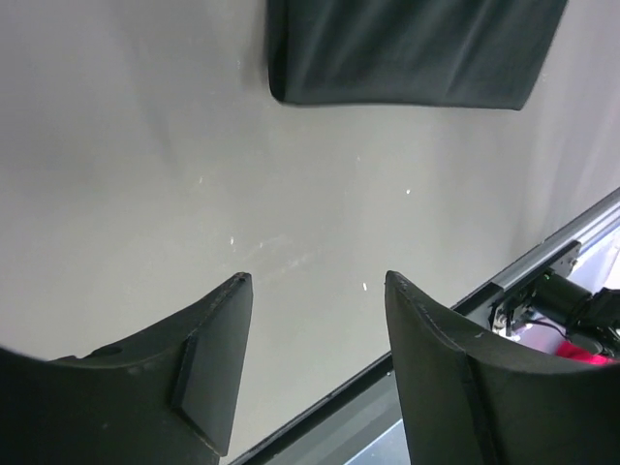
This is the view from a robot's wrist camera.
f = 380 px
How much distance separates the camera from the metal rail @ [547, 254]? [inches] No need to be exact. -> 21 in
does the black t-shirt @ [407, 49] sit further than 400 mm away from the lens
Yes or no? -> no
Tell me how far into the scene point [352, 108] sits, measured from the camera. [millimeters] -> 235 mm
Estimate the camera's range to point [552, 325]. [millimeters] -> 531 mm
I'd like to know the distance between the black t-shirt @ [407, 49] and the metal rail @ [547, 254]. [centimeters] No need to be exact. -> 43 cm
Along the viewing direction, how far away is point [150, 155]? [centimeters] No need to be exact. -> 18 cm
